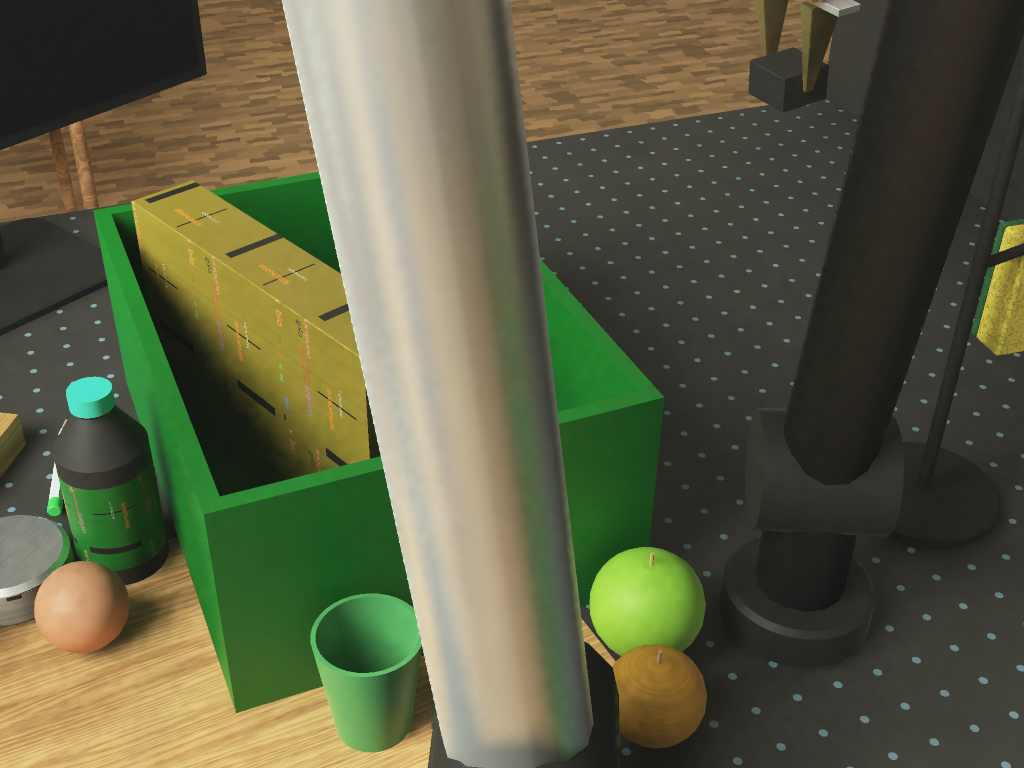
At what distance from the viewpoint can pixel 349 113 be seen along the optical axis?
44.0 cm

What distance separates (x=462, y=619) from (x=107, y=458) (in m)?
0.393

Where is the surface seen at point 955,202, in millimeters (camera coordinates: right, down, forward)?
(219, -90, 638)

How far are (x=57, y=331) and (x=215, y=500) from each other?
0.532 meters

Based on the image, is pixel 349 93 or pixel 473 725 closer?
pixel 349 93

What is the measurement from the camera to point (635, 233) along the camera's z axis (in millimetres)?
1375

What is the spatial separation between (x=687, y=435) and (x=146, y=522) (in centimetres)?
44.5

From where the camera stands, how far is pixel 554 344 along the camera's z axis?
96.3cm

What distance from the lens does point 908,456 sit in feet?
3.434

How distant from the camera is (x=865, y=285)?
0.679 metres

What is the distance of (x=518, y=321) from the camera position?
1.638ft

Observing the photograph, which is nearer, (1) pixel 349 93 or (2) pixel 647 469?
(1) pixel 349 93

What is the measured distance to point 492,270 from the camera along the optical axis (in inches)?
18.84

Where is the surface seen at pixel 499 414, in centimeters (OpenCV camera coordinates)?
(-0.5, 1.2, 51.3)

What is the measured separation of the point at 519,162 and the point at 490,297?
5.1 cm

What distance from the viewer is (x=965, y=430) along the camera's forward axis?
3.607 ft

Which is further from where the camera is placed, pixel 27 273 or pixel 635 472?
pixel 27 273
